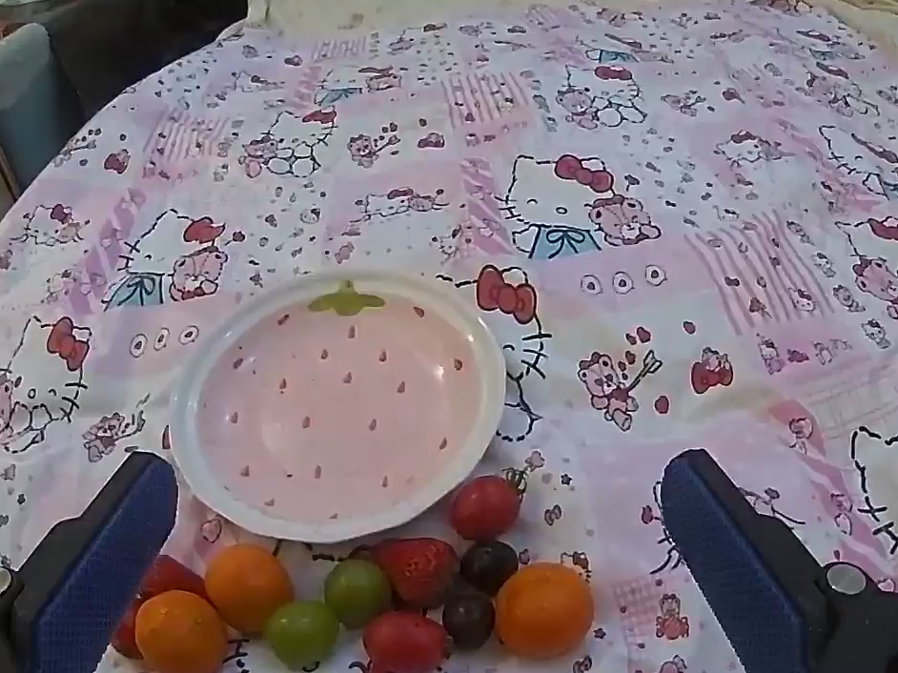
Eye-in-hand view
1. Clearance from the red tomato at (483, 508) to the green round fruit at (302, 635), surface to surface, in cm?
7.0cm
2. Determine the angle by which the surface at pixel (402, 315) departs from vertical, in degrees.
62 deg
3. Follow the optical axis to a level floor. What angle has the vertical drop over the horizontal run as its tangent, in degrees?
47 deg
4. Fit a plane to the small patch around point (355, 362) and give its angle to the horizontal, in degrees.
3 deg
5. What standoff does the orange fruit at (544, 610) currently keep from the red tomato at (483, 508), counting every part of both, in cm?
2.8cm
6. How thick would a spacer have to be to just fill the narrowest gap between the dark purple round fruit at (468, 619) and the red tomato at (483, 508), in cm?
3.2cm
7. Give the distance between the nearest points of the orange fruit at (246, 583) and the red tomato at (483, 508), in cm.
8.0cm
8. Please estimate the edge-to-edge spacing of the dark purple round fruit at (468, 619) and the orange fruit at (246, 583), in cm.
7.1cm
